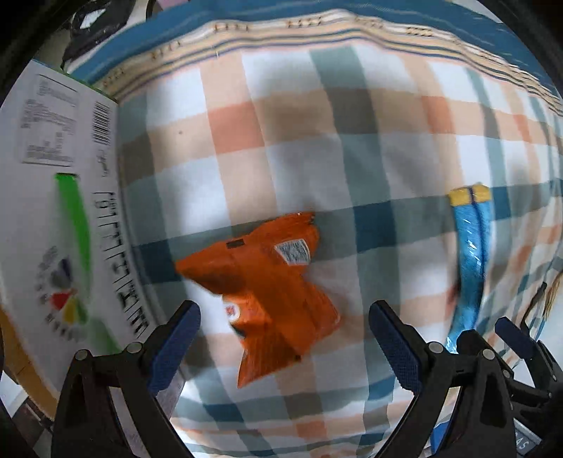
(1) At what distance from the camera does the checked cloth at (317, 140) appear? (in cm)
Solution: 10.9 centimetres.
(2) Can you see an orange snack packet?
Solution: Yes.
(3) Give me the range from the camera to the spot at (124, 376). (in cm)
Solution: 4.6 centimetres.
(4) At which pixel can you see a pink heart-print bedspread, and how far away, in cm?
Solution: Pink heart-print bedspread not found.
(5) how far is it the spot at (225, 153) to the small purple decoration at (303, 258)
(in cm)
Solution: No small purple decoration visible.
